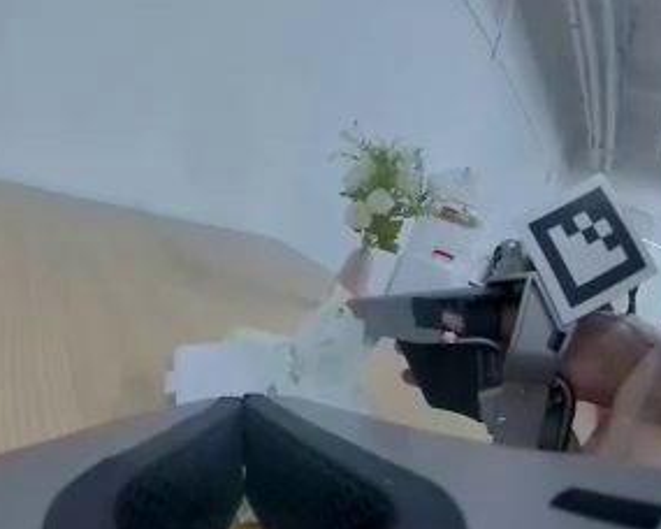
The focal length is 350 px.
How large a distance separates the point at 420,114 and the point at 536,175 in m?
2.22

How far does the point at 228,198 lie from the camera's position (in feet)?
3.12

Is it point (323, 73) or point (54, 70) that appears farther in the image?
point (323, 73)

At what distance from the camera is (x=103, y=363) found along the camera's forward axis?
0.24m

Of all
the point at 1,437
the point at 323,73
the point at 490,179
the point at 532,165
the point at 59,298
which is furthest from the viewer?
the point at 532,165

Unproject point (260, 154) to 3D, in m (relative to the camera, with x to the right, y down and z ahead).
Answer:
(-0.195, -0.323, 0.972)

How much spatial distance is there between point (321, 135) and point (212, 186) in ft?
1.39

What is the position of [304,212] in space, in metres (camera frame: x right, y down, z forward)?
(-0.084, -0.179, 1.193)

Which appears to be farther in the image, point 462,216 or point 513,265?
point 462,216

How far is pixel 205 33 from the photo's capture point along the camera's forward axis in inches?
28.08

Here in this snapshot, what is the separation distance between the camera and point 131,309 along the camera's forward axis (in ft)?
1.11

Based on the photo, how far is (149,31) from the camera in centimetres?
61.7

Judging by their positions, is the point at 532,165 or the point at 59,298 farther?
the point at 532,165

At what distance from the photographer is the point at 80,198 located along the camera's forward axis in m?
0.64

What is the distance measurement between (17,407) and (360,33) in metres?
1.31

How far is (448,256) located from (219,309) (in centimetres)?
146.0

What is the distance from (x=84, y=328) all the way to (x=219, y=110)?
2.393 ft

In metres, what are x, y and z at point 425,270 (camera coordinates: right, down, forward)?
(0.451, 0.030, 1.691)

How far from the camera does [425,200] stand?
53.2 cm

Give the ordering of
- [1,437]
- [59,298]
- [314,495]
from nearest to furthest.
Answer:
[314,495] → [1,437] → [59,298]

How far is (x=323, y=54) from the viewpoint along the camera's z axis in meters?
1.00

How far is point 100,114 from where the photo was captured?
0.62 metres

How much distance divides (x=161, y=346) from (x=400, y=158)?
37.9 centimetres
